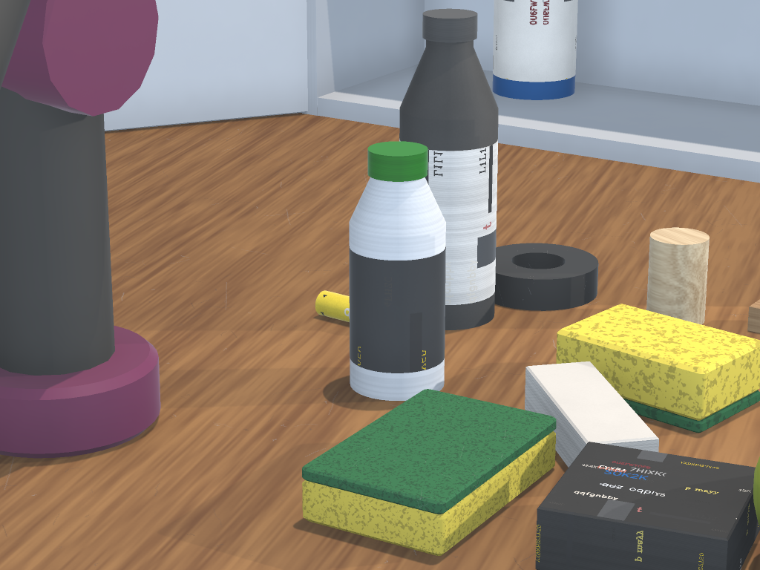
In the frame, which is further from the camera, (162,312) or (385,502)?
(162,312)

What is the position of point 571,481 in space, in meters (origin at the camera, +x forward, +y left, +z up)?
(0.795, -0.081, -0.083)

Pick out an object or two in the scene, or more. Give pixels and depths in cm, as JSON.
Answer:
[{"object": "bottle", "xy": [397, 277], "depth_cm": 93.6}]

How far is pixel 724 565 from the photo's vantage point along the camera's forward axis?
2.450 ft

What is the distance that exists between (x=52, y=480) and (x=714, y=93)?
0.83 meters

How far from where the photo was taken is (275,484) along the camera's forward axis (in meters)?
0.86

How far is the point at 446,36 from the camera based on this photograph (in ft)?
3.34

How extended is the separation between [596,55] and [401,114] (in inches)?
22.74

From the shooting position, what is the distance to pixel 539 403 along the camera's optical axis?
3.008 feet

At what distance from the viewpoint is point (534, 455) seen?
2.799 ft

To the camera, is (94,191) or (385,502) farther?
(94,191)

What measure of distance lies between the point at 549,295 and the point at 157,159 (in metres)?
0.43

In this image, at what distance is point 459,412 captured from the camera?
0.88 m

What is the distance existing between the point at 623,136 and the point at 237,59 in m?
0.32

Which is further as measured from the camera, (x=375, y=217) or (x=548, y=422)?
(x=375, y=217)

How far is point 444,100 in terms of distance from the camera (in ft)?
3.35

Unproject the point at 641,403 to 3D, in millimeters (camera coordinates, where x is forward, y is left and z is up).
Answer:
(937, -130, -59)

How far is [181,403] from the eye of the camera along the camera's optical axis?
95.4cm
